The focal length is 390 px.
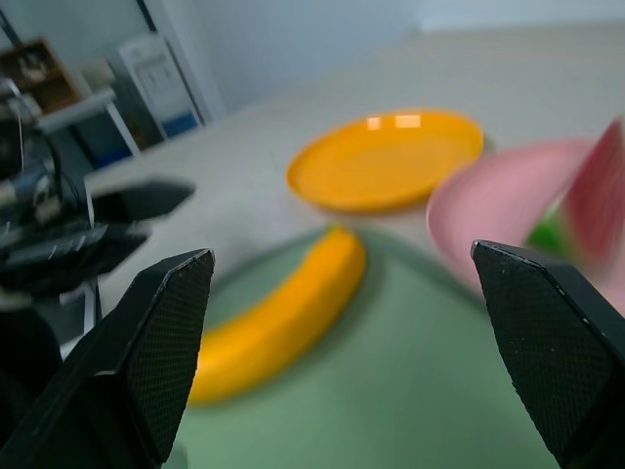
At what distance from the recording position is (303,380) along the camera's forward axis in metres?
0.221

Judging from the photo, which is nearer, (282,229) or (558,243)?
(558,243)

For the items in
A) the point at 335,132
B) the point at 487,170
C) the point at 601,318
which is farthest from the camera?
the point at 335,132

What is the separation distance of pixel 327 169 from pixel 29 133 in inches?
10.89

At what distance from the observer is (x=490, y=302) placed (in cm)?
9.3

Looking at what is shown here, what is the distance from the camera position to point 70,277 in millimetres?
202

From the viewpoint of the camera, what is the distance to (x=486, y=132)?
38.8cm

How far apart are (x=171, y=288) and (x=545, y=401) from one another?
0.074m

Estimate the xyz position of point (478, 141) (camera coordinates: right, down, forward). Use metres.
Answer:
(0.159, -0.086, 0.356)

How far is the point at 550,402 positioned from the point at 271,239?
0.955 ft

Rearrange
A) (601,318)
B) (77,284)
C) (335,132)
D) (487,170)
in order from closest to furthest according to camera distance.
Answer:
1. (601,318)
2. (77,284)
3. (487,170)
4. (335,132)

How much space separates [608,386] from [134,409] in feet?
0.240

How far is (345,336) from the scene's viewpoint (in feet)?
0.777

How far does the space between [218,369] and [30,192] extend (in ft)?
0.499

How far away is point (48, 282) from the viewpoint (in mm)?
203

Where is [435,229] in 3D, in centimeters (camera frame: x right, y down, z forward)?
(8.9, -0.3, 26.7)

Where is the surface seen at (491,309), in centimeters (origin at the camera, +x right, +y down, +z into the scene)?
(4.5, 1.8, 9.2)

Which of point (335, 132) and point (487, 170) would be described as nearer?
point (487, 170)

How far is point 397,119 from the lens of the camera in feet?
1.511

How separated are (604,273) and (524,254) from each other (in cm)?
16.5

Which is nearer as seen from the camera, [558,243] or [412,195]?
[558,243]

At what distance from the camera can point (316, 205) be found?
368mm

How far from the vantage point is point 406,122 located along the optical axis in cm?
45.3
